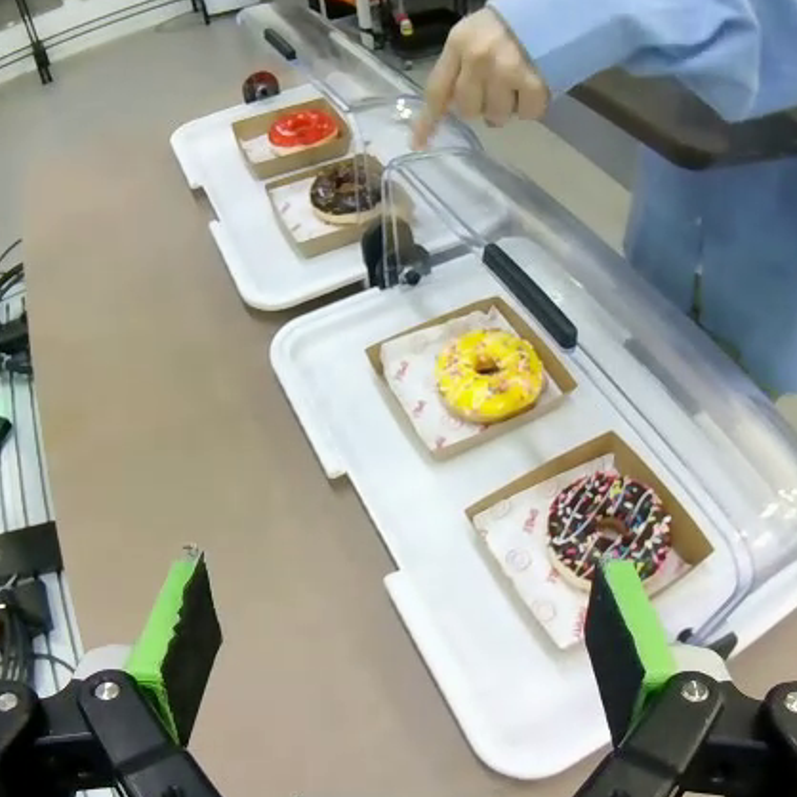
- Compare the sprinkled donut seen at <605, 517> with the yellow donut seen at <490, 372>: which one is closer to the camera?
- The sprinkled donut.
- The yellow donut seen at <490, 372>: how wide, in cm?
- 9.1 cm.
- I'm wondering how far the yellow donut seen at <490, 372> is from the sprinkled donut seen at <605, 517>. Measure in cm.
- 17.8 cm.
